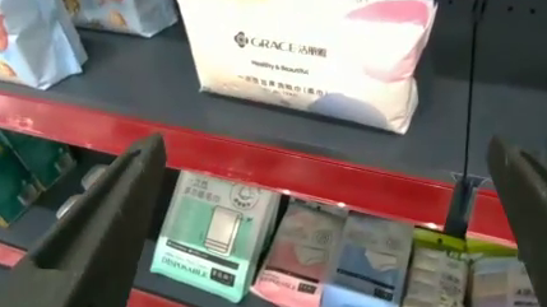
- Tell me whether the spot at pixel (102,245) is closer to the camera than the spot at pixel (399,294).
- Yes.
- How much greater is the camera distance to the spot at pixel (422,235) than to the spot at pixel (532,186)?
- 0.652 m.
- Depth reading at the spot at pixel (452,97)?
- 0.395 m.
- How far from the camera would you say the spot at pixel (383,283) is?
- 0.659 m.
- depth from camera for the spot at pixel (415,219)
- 0.335 m.
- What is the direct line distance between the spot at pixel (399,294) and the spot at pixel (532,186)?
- 0.594 m.
